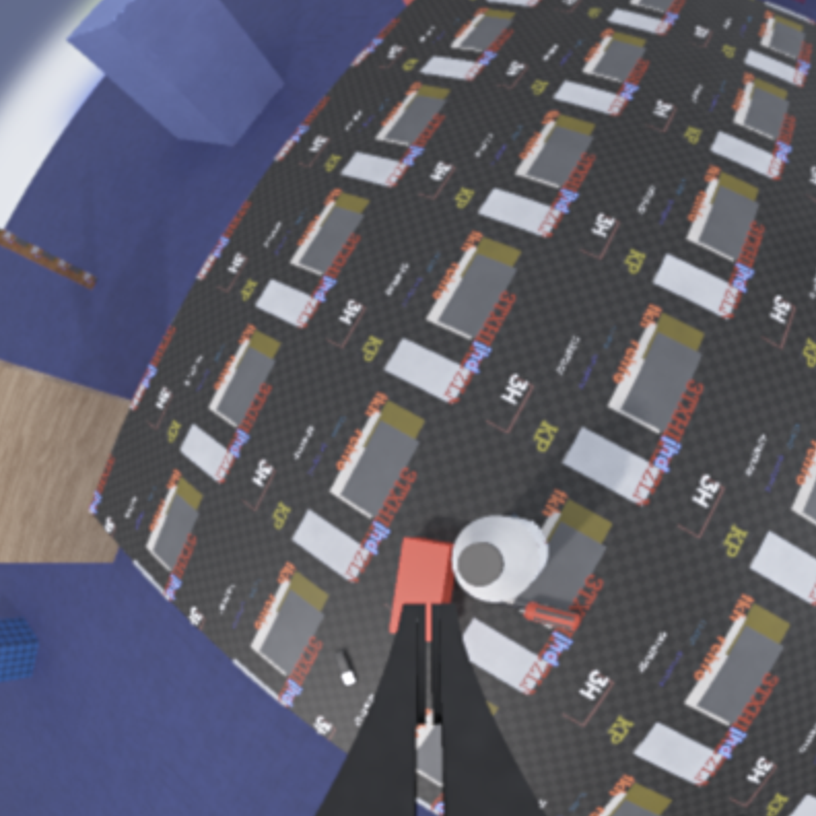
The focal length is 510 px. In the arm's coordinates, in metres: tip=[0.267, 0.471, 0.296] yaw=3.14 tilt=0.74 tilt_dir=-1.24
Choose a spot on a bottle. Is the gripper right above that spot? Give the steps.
Bottle: at (489, 561)
Going straight down, the gripper lands at: (527, 554)
Error right in the image ~ -0.020 m
Error up in the image ~ -0.002 m
Image right, in the arm's axes = (cos(yaw), sin(yaw)) = (cos(3.14), sin(3.14)) = (-1.000, 0.002)
Image up, in the arm's axes = (-sin(yaw), cos(yaw)) = (-0.002, -1.000)
Move = error right * image right + error up * image up = -0.020 * (-1.000, 0.002) + (-0.002) * (-0.002, -1.000) = (0.020, 0.002) m
New position = tip + move = (0.267, 0.471) + (0.020, 0.002) = (0.287, 0.473) m
Length of the move = sqrt(0.020**2 + 0.002**2) = 0.02010 m
Lined up (within 0.02 m)? 0.02010 >= 0.02, so no
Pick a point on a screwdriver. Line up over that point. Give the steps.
Screwdriver: at (545, 615)
Going straight down, the gripper lands at: (527, 554)
Error right in the image ~ 0.004 m
Error up in the image ~ -0.070 m
Image right, in the arm's axes = (cos(yaw), sin(yaw)) = (cos(3.14), sin(3.14)) = (-1.000, 0.002)
Image up, in the arm's axes = (-sin(yaw), cos(yaw)) = (-0.002, -1.000)
Move = error right * image right + error up * image up = 0.004 * (-1.000, 0.002) + (-0.070) * (-0.002, -1.000) = (-0.004, 0.070) m
New position = tip + move = (0.267, 0.471) + (-0.004, 0.070) = (0.263, 0.541) m
Length of the move = sqrt((-0.004)**2 + 0.070**2) = 0.070 m
Lined up before moving (within 0.02 m)? 0.070 >= 0.02, so no
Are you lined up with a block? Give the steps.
Block: at (423, 575)
Going straight down, the gripper lands at: (527, 554)
Error right in the image ~ -0.117 m
Error up in the image ~ -0.028 m
Image right, in the arm's axes = (cos(yaw), sin(yaw)) = (cos(3.14), sin(3.14)) = (-1.000, 0.002)
Image up, in the arm's axes = (-sin(yaw), cos(yaw)) = (-0.002, -1.000)
Move = error right * image right + error up * image up = -0.117 * (-1.000, 0.002) + (-0.028) * (-0.002, -1.000) = (0.117, 0.028) m
New position = tip + move = (0.267, 0.471) + (0.117, 0.028) = (0.384, 0.499) m
Length of the move = sqrt(0.117**2 + 0.028**2) = 0.120 m
Lined up (within 0.02 m)? 0.120 >= 0.02, so no
